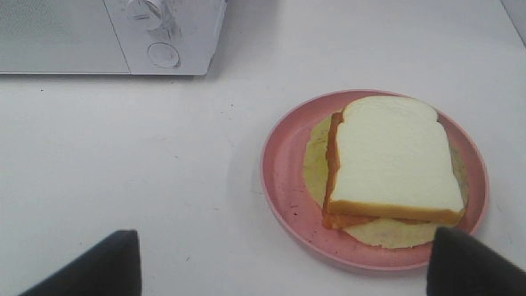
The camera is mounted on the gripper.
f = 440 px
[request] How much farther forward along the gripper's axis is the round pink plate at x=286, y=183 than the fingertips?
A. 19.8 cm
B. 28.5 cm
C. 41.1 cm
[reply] B.
